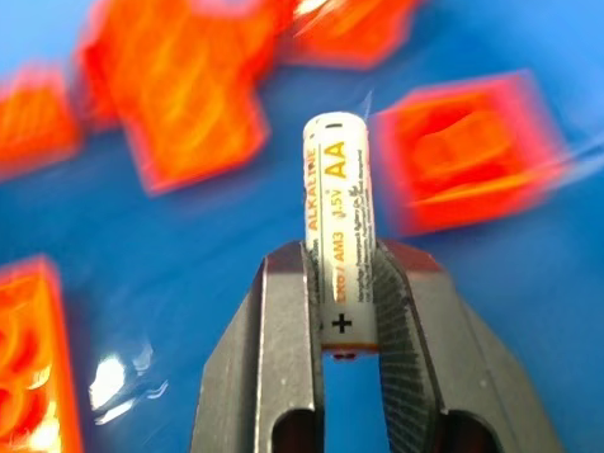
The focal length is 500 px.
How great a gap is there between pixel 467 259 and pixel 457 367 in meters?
0.078

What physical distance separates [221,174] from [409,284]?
8.6 centimetres

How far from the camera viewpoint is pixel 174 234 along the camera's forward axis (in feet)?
0.459

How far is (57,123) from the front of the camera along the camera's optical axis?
0.482 feet

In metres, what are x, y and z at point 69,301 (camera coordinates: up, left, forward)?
(-0.020, 0.063, 0.132)

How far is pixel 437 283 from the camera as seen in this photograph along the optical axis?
77 millimetres

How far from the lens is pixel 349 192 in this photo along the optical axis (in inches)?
4.10

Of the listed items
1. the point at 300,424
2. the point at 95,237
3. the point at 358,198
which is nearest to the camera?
the point at 300,424

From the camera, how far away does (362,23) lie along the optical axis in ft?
0.552

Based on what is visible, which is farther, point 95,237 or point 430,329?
point 95,237

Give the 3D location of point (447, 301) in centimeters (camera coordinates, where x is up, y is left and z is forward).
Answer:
(-1.1, -2.1, 7.4)

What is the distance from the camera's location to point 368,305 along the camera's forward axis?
93 millimetres

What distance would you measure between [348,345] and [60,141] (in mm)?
112

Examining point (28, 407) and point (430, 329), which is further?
point (28, 407)

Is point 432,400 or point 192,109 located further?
point 192,109

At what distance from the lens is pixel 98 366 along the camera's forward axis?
4.87 inches

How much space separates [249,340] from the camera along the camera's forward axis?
6.9 cm

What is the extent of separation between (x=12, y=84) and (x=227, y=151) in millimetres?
74

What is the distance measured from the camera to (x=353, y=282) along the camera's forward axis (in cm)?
9.5

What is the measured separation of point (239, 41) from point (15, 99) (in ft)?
0.237

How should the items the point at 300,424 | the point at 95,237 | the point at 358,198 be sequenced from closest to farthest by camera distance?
the point at 300,424, the point at 358,198, the point at 95,237

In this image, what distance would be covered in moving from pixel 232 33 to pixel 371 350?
11.2 cm

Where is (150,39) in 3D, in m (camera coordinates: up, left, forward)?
(0.058, 0.047, 0.152)
